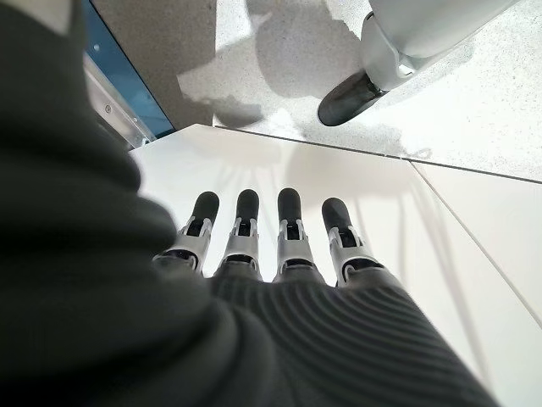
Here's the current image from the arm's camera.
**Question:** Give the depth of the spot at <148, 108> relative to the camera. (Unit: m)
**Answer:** 0.339

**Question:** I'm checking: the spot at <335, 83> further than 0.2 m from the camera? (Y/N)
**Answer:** Y

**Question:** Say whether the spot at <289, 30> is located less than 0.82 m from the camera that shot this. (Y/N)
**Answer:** Y

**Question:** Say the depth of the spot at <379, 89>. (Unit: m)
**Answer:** 0.413

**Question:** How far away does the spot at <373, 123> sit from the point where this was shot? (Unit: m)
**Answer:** 0.470

